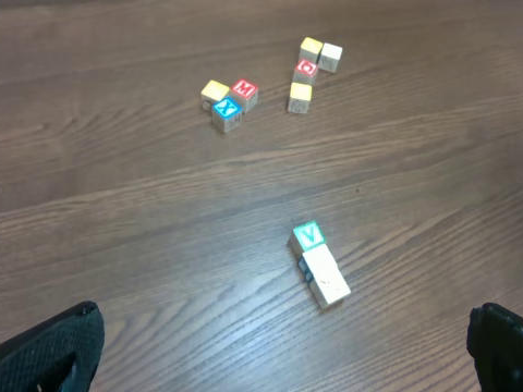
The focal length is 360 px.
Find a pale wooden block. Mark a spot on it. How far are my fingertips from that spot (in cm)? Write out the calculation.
Where the fingertips would meet: at (279, 322), depth: about 9.5 cm
Pale wooden block: at (227, 119), depth: about 46.8 cm
Ahead = object depth - fingertip depth = 46.8 - 9.5 = 37.3 cm
Right of the fingertips: about -7.3 cm
Down from the fingertips: about -13.6 cm
Distance = sqrt(ahead^2 + right^2 + down^2) = sqrt(37.3^2 + (-7.3)^2 + (-13.6)^2) = 40.4 cm
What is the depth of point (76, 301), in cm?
36.0
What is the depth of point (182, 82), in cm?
52.7
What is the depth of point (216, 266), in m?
0.400
